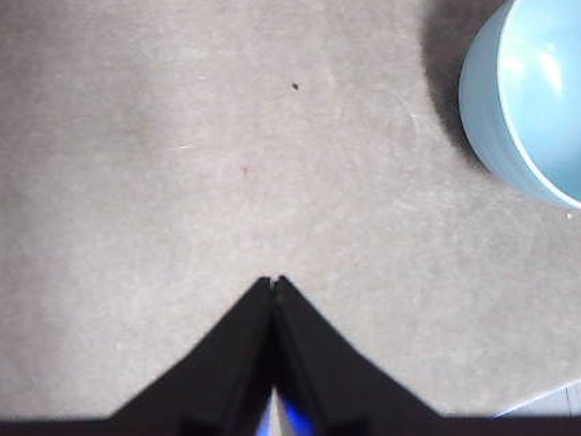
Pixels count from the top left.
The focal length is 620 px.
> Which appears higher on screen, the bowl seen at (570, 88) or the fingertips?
the bowl seen at (570, 88)
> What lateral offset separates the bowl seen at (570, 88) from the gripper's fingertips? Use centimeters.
right: 17.1 centimeters
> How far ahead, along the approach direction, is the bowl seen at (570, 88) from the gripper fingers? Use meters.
roughly 0.250 meters
